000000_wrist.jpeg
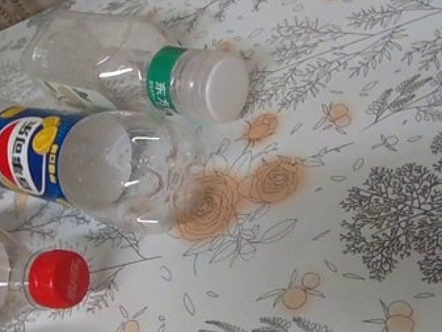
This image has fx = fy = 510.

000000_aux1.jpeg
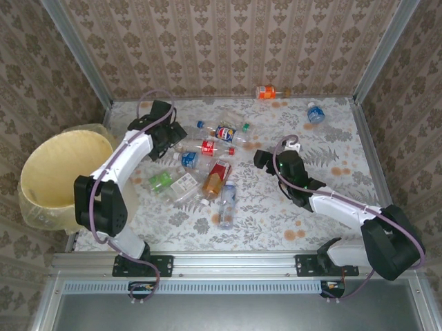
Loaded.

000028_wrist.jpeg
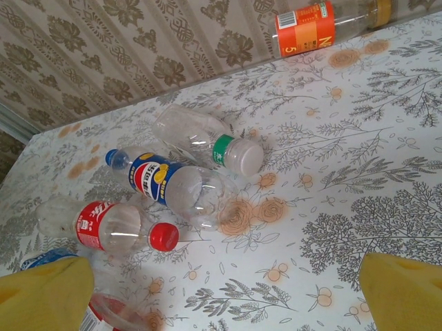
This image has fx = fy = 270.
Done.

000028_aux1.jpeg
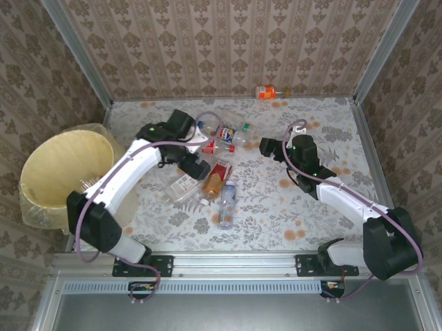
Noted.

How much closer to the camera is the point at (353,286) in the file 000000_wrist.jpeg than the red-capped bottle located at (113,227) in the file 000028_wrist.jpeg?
7.7 centimeters
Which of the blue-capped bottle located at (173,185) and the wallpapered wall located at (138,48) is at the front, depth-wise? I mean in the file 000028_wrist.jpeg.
the blue-capped bottle
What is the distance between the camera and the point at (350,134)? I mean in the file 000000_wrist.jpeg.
27.3 centimeters
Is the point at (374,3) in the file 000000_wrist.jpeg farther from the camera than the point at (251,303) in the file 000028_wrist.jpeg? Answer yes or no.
yes
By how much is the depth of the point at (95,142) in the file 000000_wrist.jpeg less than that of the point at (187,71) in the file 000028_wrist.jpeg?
26.5 centimeters
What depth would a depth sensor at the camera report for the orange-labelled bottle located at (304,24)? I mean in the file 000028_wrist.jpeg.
36.5 centimeters
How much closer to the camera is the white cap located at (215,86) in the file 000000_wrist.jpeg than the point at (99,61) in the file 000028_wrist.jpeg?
25.3 centimeters
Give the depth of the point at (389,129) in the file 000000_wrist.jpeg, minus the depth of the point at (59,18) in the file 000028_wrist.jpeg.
-20.3 centimeters
